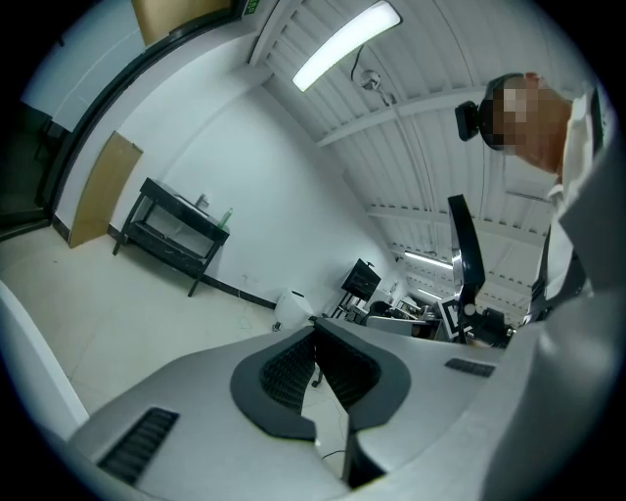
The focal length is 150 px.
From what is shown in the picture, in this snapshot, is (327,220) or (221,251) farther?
(327,220)

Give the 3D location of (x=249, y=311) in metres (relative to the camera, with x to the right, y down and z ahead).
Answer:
(-0.911, 0.901, 1.892)

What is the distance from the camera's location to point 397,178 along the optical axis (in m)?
2.02

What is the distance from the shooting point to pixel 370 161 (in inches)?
81.05

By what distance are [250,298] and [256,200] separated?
1.49 metres

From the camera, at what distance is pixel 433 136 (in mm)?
1115

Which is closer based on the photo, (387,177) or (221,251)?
(221,251)

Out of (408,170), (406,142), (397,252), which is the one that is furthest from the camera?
(397,252)

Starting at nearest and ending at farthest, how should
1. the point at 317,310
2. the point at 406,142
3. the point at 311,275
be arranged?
the point at 406,142, the point at 311,275, the point at 317,310

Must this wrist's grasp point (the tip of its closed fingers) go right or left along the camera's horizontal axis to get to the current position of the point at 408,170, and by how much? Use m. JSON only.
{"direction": "right", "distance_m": 1.321}

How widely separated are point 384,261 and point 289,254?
3.04 metres

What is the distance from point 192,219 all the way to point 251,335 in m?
1.35

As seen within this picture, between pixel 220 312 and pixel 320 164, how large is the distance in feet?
8.27

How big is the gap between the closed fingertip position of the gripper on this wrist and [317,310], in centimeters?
320.7

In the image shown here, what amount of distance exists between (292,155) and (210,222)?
1.49 meters

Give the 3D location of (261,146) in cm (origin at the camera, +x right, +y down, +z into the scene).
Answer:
(-70.9, -135.9, 169.0)

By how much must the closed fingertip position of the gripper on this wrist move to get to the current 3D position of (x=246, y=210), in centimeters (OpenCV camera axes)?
(-90.4, -54.3, 172.0)

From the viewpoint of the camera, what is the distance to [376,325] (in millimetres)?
225

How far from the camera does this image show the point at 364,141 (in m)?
1.78

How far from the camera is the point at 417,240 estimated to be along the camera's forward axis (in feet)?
10.24

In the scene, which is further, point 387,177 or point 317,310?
point 317,310

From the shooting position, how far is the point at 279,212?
2.08 m

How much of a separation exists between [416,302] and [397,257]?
2367mm

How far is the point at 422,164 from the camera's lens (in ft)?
5.02

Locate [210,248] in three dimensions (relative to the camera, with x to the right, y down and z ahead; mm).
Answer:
(-1314, 4, 1650)

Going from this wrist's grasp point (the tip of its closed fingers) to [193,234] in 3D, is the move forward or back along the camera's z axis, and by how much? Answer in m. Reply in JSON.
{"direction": "forward", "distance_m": 1.372}

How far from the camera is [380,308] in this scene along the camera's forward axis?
1.34 meters
